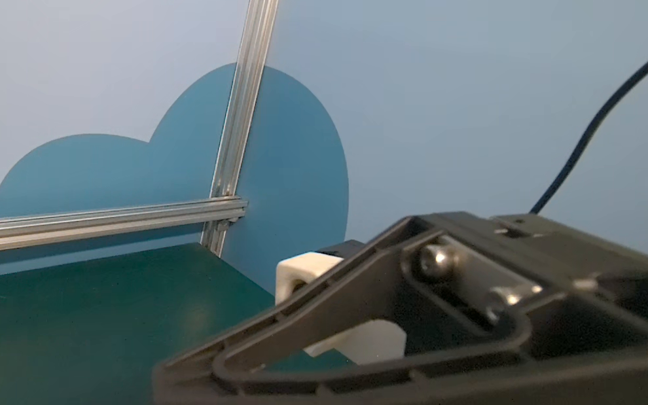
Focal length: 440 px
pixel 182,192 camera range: 74.6 cm.
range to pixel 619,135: 54.3 cm.
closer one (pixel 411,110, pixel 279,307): Pixel 279,307.
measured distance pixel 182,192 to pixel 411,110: 38.1 cm.
